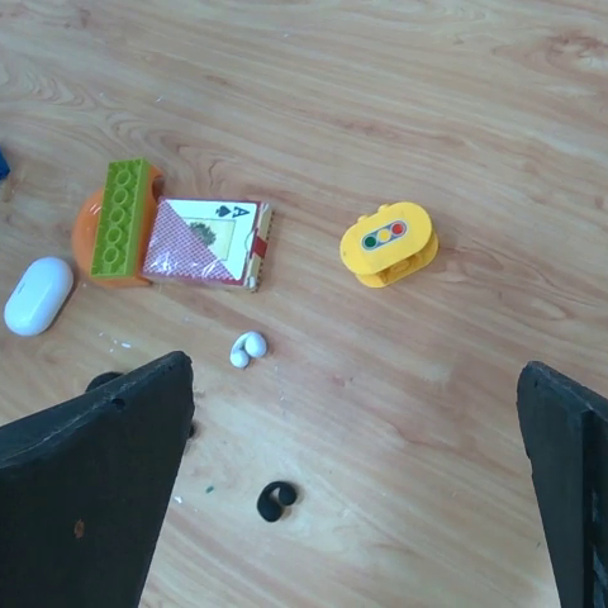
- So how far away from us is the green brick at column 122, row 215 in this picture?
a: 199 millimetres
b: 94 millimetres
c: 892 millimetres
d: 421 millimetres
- d
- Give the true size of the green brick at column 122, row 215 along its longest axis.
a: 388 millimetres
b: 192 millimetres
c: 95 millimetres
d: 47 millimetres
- c
